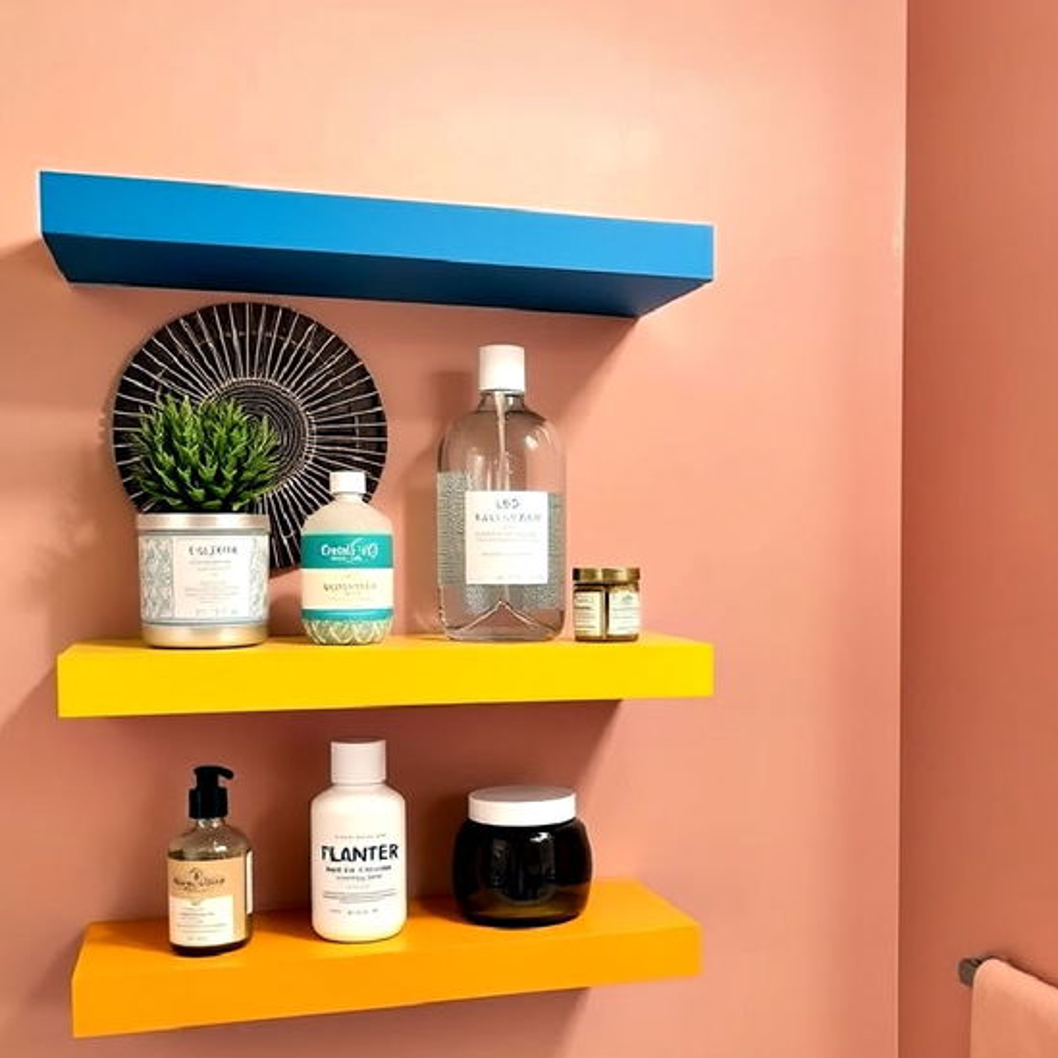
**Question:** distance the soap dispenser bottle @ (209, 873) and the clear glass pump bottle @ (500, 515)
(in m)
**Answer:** 0.37

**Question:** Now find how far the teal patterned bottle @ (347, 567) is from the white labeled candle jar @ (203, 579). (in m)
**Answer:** 0.12

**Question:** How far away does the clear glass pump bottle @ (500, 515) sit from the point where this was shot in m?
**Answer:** 1.87

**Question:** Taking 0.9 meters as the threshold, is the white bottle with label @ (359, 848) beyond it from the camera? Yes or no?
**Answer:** Yes.

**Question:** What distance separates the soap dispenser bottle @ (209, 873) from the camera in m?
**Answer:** 1.84

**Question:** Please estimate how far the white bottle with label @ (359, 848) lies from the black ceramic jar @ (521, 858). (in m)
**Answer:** 0.14

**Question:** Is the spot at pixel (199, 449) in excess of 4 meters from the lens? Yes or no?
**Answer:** No.

